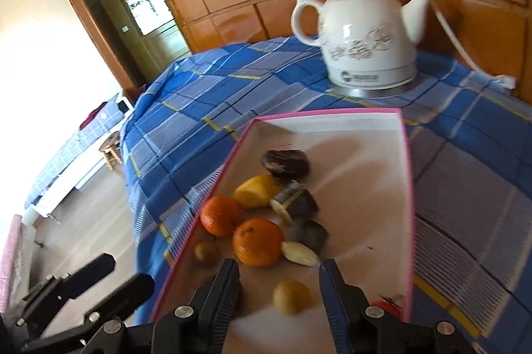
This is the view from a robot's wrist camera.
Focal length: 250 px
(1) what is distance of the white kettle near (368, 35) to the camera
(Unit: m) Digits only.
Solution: 0.252
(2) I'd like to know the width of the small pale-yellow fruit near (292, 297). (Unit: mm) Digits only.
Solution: 28
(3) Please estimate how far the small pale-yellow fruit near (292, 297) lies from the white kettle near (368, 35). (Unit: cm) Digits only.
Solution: 31.1
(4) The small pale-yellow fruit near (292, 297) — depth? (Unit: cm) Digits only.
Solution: 16.0
